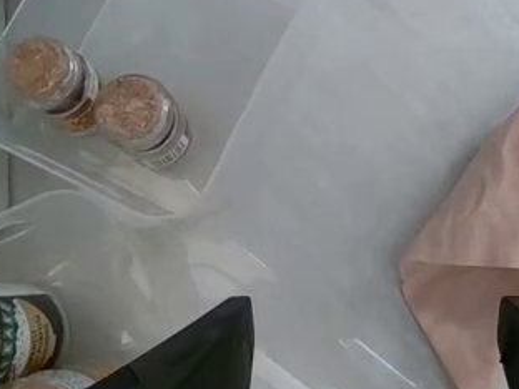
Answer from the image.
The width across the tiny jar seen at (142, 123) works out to 36mm.
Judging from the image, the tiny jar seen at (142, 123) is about 58mm long.
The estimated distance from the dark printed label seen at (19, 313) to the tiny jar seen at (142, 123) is 106mm.
